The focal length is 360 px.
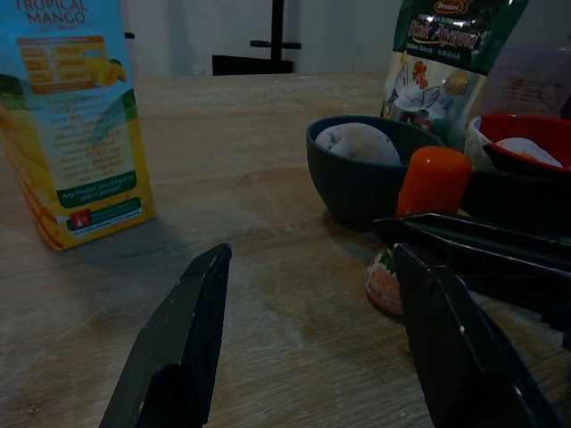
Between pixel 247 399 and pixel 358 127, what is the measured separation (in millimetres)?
188

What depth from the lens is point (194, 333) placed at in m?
0.07

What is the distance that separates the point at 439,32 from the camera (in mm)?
382

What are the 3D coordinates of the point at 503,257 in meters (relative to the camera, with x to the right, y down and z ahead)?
(0.075, 0.015, 0.124)

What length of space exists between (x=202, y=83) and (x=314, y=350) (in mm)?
568

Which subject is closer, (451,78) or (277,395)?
(277,395)

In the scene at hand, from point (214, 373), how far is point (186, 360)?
0.067ft

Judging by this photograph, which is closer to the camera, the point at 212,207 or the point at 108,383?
the point at 108,383

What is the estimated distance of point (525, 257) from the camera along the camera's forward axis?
0.12 m

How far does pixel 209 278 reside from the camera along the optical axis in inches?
3.47

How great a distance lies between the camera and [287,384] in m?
0.17

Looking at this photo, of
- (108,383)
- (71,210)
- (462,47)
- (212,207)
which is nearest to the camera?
(108,383)

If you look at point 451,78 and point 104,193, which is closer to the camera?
point 104,193

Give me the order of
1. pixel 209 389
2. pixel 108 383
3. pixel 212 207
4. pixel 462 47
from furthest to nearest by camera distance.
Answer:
pixel 462 47
pixel 212 207
pixel 108 383
pixel 209 389

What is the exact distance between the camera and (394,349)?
188 millimetres

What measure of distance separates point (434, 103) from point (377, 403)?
13.01 inches

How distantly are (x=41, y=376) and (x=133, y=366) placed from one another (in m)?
0.14

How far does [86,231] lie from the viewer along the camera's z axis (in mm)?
239

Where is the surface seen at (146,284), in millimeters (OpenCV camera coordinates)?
(-86, 42, 216)

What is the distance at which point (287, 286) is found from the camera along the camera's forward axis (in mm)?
222

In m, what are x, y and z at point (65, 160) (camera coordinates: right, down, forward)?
(-0.132, -0.033, 0.209)

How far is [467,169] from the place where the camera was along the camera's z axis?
0.17 metres

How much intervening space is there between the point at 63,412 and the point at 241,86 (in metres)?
0.57
